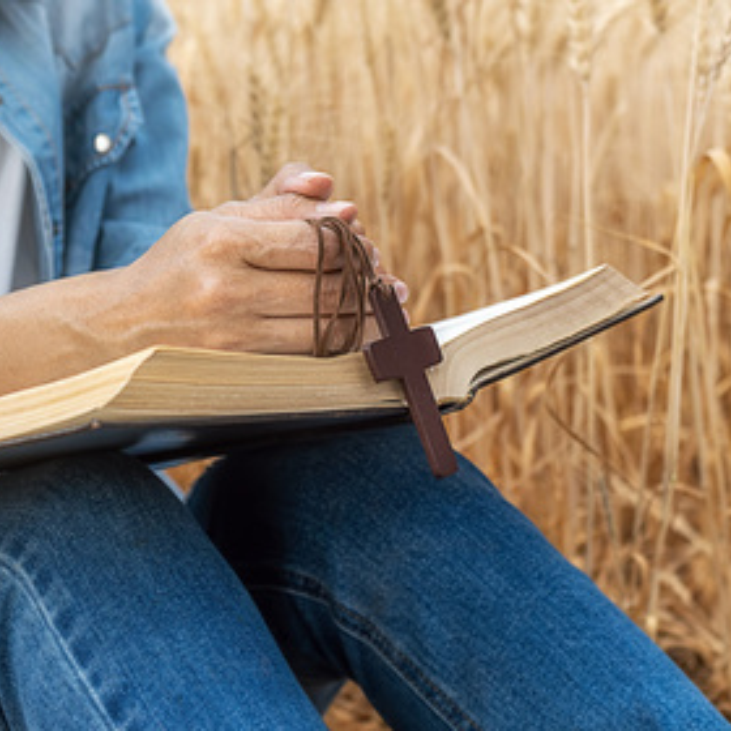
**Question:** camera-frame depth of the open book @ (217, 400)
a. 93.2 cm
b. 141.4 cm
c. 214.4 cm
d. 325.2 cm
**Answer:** a

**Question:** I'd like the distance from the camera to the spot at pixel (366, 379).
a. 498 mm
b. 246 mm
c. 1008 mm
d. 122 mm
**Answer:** c

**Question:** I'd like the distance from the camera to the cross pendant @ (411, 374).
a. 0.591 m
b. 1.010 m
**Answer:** b

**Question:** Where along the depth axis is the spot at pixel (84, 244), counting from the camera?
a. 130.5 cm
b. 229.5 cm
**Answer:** a

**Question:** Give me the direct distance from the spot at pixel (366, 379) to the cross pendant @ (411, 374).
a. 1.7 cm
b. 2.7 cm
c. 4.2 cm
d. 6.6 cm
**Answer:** a

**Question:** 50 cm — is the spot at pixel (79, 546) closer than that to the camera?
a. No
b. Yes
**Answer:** a

